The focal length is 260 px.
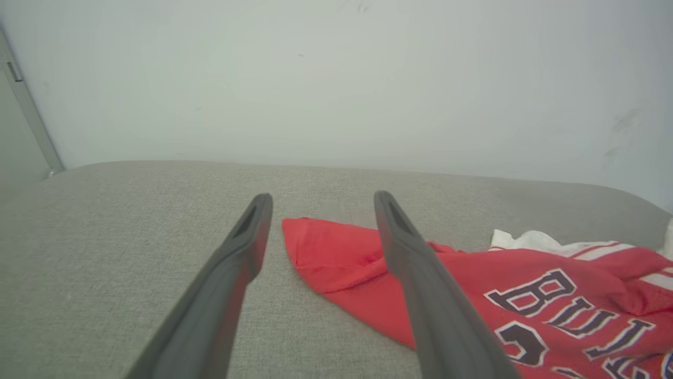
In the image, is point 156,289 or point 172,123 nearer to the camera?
point 156,289

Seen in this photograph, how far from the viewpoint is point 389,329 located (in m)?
0.193

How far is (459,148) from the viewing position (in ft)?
2.060

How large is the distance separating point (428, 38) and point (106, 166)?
607mm

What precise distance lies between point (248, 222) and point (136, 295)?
19.2 cm

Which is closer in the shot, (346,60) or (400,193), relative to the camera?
(400,193)

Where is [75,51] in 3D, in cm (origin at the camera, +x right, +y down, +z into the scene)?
(-48.9, -24.5, 46.0)

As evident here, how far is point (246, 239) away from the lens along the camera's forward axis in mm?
80

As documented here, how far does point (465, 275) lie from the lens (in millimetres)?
241

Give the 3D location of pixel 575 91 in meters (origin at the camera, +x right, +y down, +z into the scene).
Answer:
(0.563, -0.211, 0.578)

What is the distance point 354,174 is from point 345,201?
0.091m

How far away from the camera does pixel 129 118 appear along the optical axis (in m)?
0.532

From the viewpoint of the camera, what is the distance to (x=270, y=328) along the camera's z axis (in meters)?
0.191

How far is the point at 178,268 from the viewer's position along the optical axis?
8.98 inches

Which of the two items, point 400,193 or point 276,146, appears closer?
point 400,193

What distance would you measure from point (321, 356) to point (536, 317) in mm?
177

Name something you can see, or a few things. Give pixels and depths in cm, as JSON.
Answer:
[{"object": "pale wall", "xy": [336, 79], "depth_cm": 52.6}]

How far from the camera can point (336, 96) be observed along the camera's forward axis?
1.780ft
